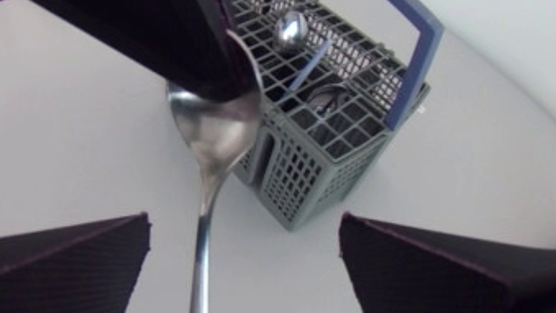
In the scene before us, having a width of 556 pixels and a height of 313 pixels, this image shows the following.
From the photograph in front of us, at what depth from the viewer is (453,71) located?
0.562m

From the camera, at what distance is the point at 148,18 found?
8.0cm

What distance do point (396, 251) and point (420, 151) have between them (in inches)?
15.29

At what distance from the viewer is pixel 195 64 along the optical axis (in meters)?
0.091

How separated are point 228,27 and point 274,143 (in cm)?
19.2

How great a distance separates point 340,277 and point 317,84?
0.172 metres

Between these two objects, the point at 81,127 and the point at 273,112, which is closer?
the point at 273,112

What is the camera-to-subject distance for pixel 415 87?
0.803ft

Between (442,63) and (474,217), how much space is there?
0.286 metres

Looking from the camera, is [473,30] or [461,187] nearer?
[461,187]

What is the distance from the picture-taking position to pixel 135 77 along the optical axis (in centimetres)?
41.1

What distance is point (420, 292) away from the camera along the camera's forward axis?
68 millimetres

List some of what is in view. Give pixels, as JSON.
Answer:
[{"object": "spoon", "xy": [200, 294]}]

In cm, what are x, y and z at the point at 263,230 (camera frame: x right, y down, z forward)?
(-1.3, 6.8, 33.7)

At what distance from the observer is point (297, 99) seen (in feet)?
0.888

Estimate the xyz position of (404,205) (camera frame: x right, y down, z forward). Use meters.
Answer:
(0.136, 0.054, 0.385)

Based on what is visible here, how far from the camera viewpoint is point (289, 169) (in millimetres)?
291

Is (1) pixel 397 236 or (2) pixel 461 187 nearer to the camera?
(1) pixel 397 236
